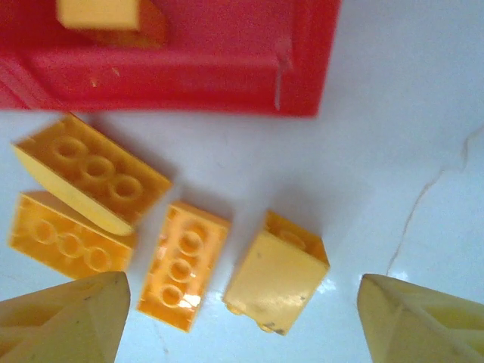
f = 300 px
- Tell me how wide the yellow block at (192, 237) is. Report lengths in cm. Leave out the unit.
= 3.1
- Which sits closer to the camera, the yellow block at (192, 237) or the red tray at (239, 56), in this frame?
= red tray
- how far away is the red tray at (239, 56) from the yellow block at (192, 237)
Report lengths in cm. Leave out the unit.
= 9.1
